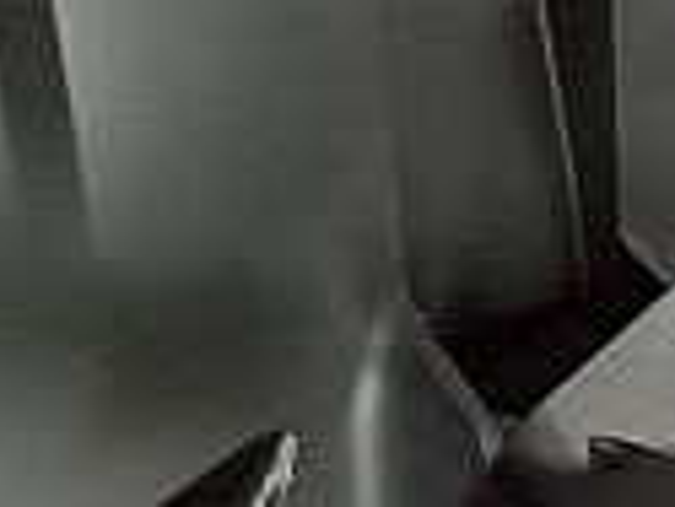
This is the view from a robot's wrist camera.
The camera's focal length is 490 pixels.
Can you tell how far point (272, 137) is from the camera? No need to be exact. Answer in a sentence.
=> From where the picture was taken, point (272, 137) is about 18 centimeters away.
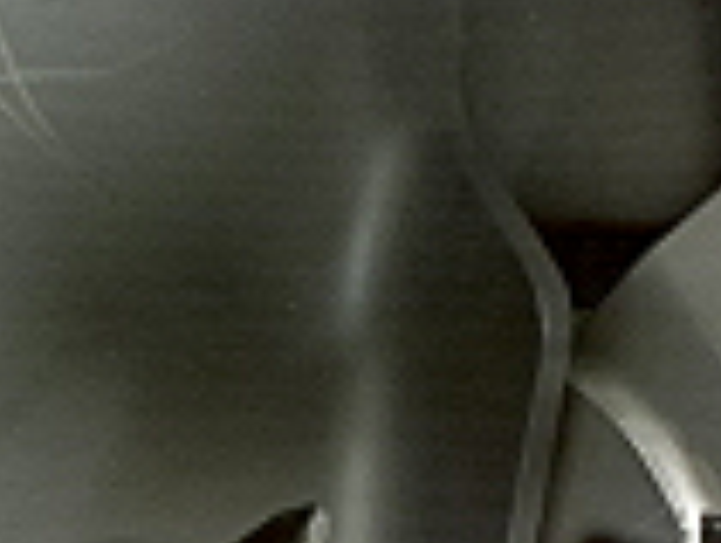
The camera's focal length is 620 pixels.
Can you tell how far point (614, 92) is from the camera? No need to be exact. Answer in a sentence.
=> From where the picture was taken, point (614, 92) is about 25 centimeters away.
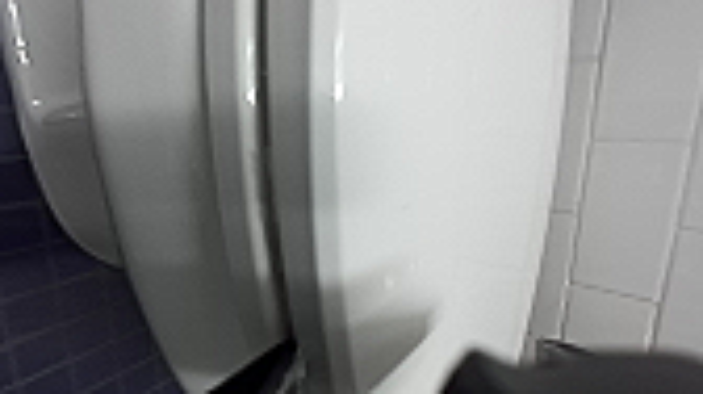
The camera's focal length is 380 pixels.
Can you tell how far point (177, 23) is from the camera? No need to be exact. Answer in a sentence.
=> From where the picture was taken, point (177, 23) is about 10 centimeters away.
